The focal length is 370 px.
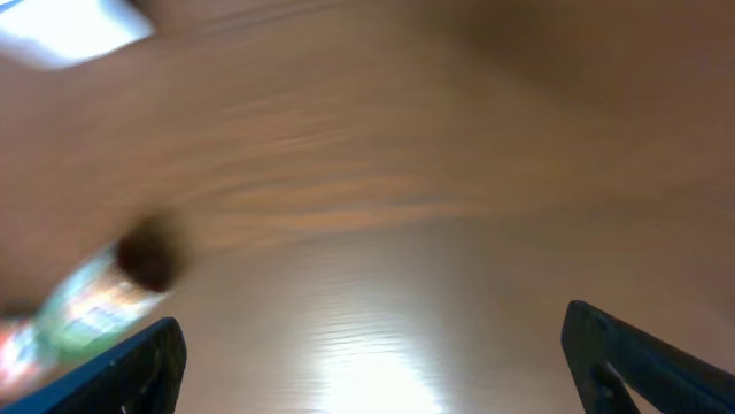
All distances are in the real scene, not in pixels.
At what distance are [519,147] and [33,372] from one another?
522 mm

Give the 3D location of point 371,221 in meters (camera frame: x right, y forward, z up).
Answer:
(0.006, 0.317, -0.014)

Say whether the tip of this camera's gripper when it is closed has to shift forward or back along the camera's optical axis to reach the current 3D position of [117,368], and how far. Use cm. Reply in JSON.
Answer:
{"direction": "back", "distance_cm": 2.3}

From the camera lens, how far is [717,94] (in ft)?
0.875

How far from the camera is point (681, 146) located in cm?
27.1

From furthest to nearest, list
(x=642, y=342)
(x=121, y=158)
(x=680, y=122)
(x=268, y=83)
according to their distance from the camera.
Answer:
(x=121, y=158) → (x=268, y=83) → (x=680, y=122) → (x=642, y=342)

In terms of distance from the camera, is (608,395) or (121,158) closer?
(608,395)

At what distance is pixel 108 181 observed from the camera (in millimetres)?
369

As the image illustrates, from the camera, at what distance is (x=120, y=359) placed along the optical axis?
0.239 feet

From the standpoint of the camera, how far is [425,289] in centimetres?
30.8

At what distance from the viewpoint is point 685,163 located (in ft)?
0.887

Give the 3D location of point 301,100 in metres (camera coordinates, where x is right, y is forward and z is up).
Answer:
(-0.055, 0.329, 0.092)

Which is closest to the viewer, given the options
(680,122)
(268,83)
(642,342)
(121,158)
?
(642,342)

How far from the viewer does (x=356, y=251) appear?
319 millimetres

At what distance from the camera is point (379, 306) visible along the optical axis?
1.034 feet

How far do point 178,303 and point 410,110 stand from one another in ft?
0.914

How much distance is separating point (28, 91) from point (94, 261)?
0.204 m

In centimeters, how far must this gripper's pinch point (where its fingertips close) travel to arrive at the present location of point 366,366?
24.4

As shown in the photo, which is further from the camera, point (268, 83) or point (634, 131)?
point (268, 83)

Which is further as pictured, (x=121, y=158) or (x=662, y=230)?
(x=121, y=158)

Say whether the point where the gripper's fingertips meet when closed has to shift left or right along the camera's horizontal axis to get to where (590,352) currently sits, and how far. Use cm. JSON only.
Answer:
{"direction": "right", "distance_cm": 5.1}

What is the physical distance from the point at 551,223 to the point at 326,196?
183 mm

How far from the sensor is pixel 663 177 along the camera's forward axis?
273mm

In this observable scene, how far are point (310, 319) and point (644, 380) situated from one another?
0.285 metres

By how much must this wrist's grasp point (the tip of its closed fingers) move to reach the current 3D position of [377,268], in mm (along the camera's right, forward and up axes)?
(11, 221, -18)

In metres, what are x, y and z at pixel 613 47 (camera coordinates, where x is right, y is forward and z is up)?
(0.189, 0.280, 0.119)

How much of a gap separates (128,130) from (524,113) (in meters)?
0.366
